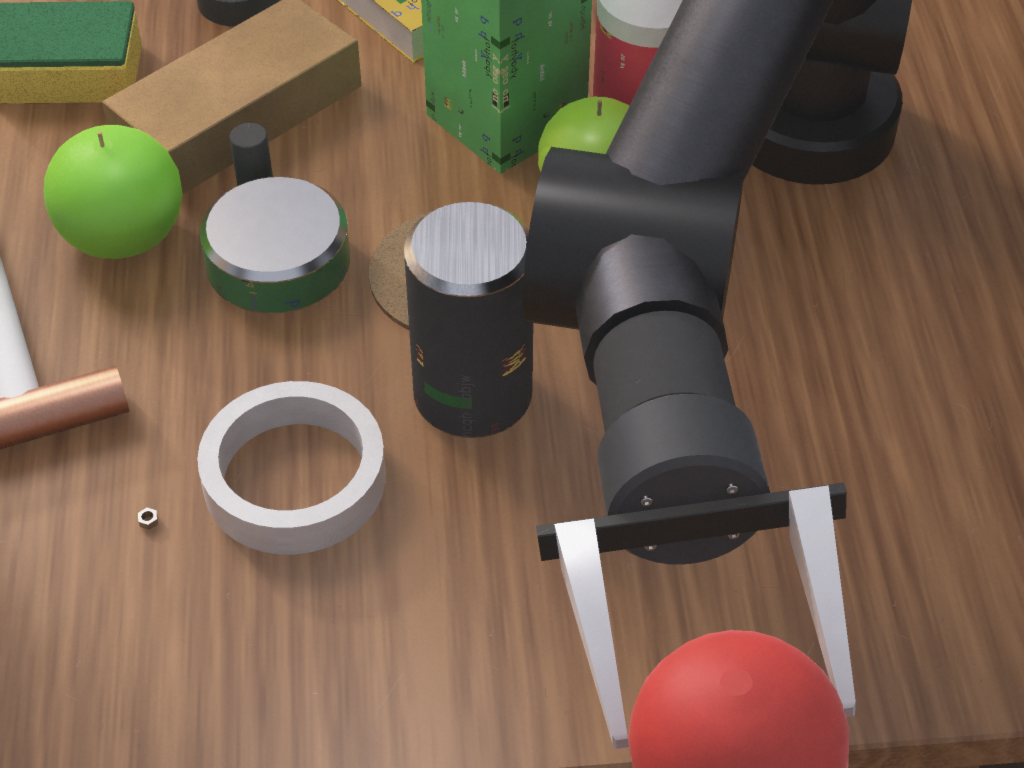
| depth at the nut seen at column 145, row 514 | 95.2 cm |
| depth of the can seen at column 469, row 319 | 90.9 cm |
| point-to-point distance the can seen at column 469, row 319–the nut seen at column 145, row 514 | 20.4 cm |
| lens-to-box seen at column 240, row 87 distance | 111.5 cm |
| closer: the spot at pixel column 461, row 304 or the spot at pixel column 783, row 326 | the spot at pixel column 461, row 304 |
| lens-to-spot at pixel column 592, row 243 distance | 80.0 cm |
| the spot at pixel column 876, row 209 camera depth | 110.2 cm |
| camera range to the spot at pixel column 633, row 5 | 105.6 cm |
